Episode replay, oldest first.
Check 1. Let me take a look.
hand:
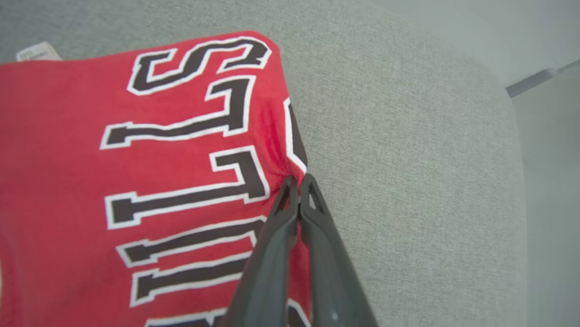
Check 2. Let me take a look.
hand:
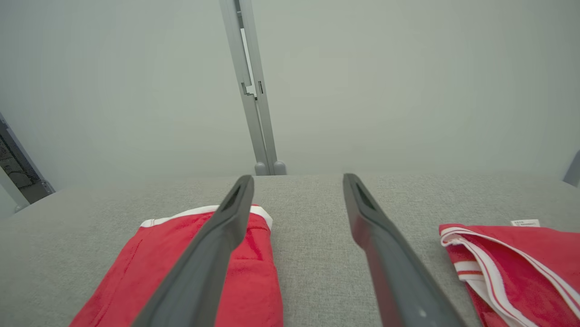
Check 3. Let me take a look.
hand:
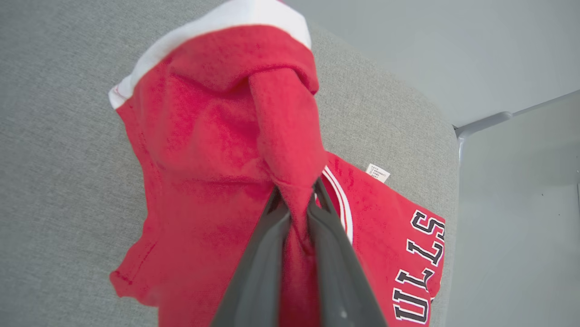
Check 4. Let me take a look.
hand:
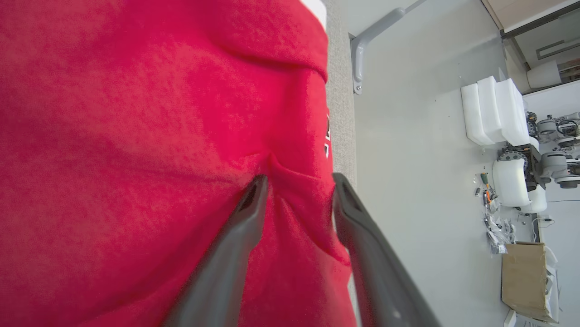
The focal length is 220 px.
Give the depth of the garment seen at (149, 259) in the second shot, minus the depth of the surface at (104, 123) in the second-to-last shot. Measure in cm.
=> 3.8
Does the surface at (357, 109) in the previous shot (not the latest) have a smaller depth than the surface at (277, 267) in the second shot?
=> nope
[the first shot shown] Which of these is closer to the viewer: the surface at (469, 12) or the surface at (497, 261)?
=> surface at (497, 261)
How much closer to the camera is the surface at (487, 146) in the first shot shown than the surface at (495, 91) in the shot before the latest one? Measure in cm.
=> 38.1
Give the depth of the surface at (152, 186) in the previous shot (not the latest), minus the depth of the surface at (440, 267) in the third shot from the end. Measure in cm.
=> -4.9
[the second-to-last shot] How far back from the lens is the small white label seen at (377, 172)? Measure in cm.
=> 24.4
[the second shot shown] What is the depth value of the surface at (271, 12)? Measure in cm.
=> 56.0
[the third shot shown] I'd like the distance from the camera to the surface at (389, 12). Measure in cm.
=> 52.2
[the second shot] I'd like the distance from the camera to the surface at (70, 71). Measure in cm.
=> 70.1
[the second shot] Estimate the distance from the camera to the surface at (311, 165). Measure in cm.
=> 75.2
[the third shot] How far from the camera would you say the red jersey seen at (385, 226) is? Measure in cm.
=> 22.1
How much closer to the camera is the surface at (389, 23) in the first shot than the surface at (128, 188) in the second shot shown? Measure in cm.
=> 21.0
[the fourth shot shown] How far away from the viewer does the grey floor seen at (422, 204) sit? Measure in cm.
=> 107.0
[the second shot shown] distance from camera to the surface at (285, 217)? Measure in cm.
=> 30.7
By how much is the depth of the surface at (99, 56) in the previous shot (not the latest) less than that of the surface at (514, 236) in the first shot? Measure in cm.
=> 4.1
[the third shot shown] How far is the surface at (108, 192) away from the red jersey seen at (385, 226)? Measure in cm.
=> 24.6
